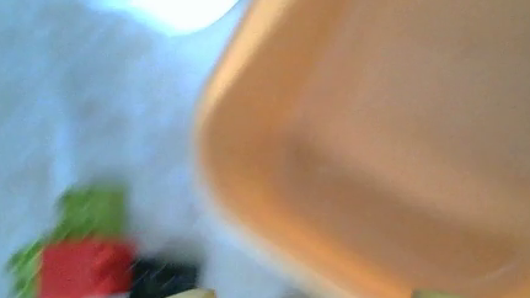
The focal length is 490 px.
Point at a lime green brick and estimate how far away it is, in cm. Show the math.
Location: (92, 211)
Edge pixels: (87, 186), (90, 235)
Size in pixels = √((90 − 87)² + (235 − 186)²) = 49 px
Actual size ≈ 2.8 cm
Depth = focal length × actual size ÷ size in pixels = 490 × 2.8 ÷ 49 = 28.0 cm
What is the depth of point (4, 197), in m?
0.322
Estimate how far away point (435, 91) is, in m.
0.242
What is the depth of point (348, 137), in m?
0.253
